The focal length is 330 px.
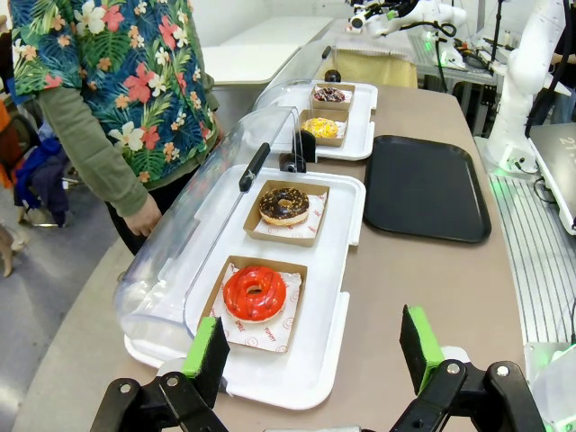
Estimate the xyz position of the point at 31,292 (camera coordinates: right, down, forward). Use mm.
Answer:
(-1606, 449, 1554)

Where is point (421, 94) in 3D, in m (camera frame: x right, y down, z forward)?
(0.468, -0.445, 1.023)

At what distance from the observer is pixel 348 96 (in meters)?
0.98

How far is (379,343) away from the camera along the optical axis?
428 millimetres

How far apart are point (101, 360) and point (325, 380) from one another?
136.0 centimetres

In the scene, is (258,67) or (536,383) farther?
(258,67)

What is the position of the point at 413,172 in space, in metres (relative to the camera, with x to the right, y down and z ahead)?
(0.285, -0.110, 0.700)

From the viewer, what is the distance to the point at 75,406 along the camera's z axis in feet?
3.53

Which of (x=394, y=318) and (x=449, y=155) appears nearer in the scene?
(x=394, y=318)

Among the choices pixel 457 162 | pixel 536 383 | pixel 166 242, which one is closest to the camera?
pixel 166 242

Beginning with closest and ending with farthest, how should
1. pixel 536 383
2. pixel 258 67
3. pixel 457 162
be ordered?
pixel 536 383 → pixel 457 162 → pixel 258 67

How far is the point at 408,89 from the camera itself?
1.06 metres

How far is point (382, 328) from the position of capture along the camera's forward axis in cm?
44.4

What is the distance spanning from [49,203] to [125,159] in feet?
5.52

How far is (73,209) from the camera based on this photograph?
2082mm

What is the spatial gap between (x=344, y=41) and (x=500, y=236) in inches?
61.47

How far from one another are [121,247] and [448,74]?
215.2cm

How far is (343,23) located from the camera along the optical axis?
2.09 metres

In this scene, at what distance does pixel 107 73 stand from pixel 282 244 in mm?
483

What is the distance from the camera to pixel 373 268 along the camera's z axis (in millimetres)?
522

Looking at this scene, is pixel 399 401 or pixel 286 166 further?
pixel 286 166

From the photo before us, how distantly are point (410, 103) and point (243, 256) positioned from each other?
774mm

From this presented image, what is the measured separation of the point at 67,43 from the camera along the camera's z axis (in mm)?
437
